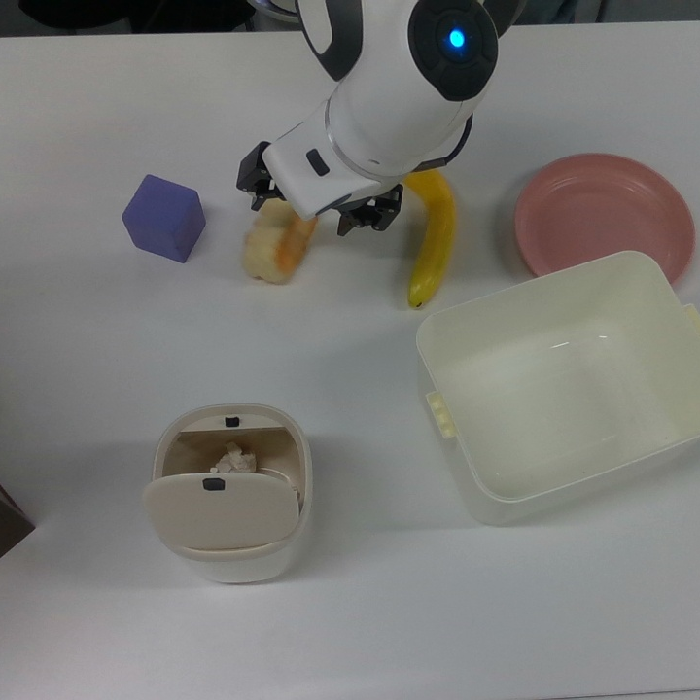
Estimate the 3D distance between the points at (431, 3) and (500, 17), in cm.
11.7
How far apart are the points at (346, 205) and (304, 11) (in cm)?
17.6
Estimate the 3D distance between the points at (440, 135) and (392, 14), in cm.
9.0
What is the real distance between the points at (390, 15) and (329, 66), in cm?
7.6
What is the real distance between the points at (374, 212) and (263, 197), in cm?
11.0
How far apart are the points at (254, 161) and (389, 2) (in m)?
0.251
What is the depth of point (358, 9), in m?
0.592
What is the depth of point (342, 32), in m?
0.599
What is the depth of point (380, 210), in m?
0.816
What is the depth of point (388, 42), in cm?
56.9
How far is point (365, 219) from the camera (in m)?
0.854
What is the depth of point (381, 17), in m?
0.576
